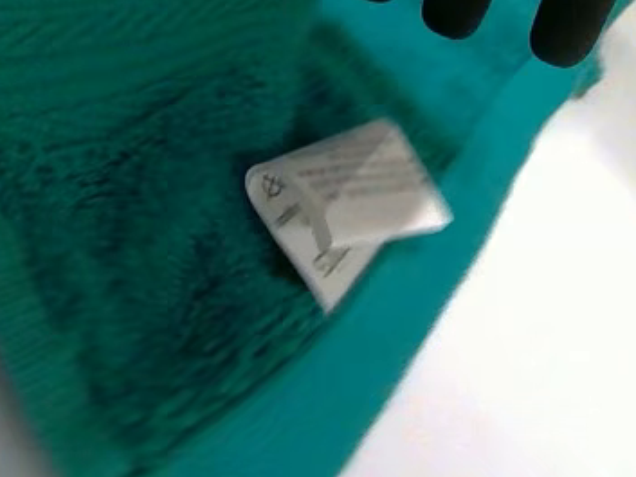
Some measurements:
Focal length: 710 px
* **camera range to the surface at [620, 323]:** 0.203 metres
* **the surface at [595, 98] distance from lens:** 0.303 metres
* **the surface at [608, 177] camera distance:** 0.258 metres
